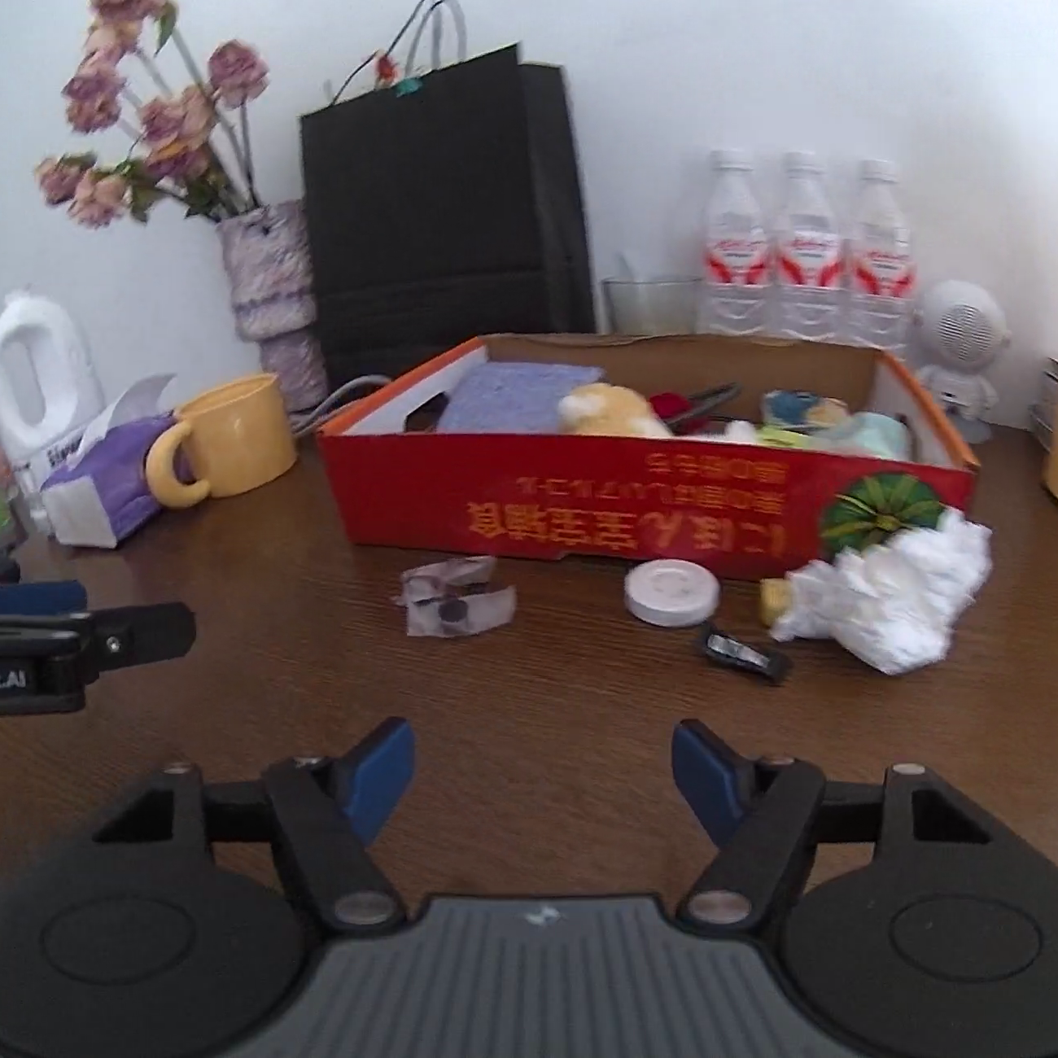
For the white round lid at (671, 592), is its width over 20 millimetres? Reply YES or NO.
YES
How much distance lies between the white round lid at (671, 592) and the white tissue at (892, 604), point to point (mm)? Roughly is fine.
97 millimetres
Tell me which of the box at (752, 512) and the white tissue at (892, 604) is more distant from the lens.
The box
